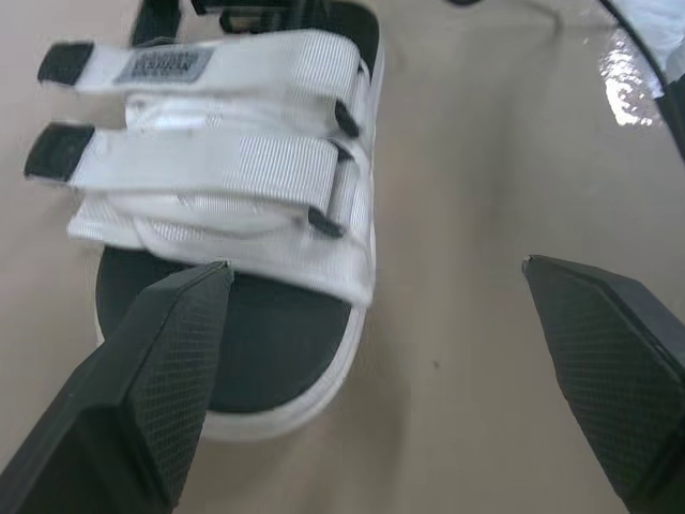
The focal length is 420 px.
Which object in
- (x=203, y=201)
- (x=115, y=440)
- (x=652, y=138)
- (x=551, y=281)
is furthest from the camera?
(x=652, y=138)

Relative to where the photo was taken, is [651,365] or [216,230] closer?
[651,365]

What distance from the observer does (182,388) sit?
0.070 meters

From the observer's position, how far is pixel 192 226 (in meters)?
0.130

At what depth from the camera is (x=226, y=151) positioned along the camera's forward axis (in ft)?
0.418

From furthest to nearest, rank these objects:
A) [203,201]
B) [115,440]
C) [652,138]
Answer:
[652,138] > [203,201] > [115,440]

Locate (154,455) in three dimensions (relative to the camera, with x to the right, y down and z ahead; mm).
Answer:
(-28, 29, 61)

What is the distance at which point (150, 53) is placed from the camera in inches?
6.36

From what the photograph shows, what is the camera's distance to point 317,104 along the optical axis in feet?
0.464

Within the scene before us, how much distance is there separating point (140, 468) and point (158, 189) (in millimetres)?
92

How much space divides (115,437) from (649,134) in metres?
0.260

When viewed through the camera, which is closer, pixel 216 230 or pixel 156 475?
pixel 156 475

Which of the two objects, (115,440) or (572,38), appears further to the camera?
(572,38)

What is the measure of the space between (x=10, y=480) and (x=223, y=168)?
91 millimetres

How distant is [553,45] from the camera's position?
247 millimetres

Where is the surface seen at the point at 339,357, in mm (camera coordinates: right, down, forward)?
(-1, 31, 130)

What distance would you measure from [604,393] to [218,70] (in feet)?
0.486

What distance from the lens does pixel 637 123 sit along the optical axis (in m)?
0.218

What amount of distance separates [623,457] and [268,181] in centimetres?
10.3

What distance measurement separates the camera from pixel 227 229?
127 millimetres

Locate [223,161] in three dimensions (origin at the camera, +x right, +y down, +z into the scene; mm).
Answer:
(-37, -29, 126)

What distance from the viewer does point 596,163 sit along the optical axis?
0.680ft
